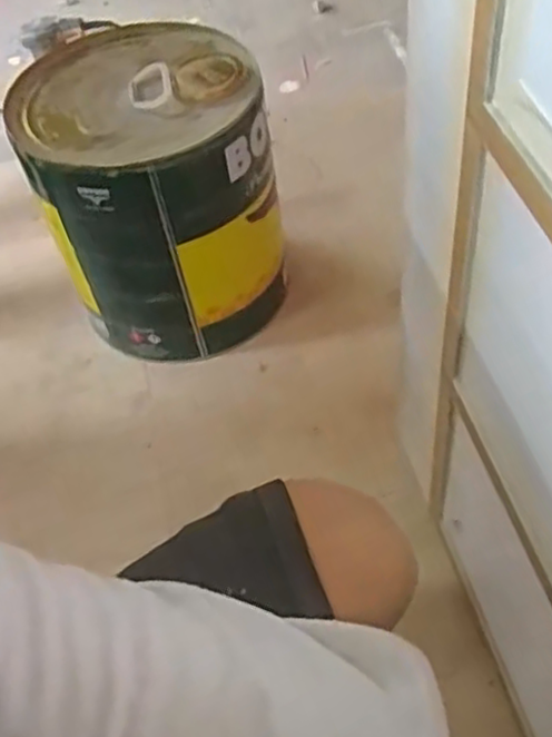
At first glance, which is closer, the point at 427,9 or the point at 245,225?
the point at 427,9

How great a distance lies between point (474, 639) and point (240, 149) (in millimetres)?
521

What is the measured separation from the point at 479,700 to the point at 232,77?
0.644 m

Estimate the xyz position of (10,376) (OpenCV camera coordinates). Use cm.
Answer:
(-32.8, 1.0, 94.9)

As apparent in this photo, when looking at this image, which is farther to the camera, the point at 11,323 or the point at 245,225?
the point at 11,323

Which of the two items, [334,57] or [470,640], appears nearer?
[470,640]

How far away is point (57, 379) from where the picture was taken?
36.84 inches

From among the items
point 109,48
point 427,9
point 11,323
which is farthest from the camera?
point 11,323

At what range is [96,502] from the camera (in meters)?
0.865

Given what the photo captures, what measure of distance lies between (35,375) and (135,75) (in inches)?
14.89

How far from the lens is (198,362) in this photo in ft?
3.062

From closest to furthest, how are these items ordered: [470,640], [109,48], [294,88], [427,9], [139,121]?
[427,9] → [470,640] → [139,121] → [109,48] → [294,88]

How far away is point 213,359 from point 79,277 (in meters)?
0.183

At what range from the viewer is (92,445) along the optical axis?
90.1 cm

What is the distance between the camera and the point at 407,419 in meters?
0.833

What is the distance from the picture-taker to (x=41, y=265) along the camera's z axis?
105.0cm

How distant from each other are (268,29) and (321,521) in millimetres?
1421

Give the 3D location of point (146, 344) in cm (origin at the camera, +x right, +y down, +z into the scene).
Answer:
(-15.7, -2.9, 92.1)

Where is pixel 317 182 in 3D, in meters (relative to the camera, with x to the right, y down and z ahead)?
(0.065, -0.288, 1.153)

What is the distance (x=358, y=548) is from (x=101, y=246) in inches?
21.47

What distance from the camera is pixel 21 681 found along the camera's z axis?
0.314 meters

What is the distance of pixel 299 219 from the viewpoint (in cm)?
111.4

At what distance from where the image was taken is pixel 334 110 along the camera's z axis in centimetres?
128.9
